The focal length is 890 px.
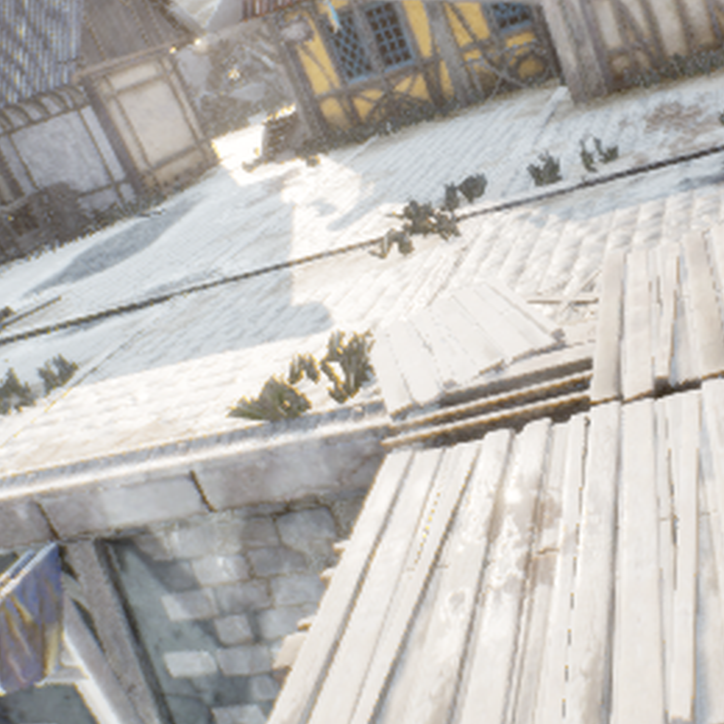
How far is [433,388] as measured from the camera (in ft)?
19.2

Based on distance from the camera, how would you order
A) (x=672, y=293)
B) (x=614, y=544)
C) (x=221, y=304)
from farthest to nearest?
1. (x=221, y=304)
2. (x=672, y=293)
3. (x=614, y=544)

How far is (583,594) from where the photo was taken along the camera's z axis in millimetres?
3596

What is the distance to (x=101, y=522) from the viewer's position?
7.47m

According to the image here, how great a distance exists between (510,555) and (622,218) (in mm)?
4687

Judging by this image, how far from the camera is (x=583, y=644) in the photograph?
3385mm

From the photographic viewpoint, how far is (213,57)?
107ft

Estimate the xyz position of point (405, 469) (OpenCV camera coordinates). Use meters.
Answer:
(0.27, 0.54, 5.02)

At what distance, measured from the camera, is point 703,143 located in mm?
8619

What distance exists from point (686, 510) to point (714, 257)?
263 centimetres

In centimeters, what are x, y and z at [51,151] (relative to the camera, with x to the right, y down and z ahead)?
(-667, -476, 2043)

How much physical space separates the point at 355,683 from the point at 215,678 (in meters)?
4.32

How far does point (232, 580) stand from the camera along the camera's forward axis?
7.44 m

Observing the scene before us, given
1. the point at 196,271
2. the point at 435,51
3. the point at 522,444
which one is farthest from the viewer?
the point at 435,51

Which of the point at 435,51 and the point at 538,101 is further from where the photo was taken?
the point at 435,51

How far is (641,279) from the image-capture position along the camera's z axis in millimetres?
5905

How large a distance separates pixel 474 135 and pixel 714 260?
862cm

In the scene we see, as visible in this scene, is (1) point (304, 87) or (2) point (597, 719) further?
(1) point (304, 87)

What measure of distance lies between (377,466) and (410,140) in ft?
33.8

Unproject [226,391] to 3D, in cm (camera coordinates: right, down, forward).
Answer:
(-109, 18, 804)

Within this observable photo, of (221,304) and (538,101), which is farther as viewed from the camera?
(538,101)

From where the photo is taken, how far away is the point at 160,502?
7148 millimetres

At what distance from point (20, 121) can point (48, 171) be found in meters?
1.21
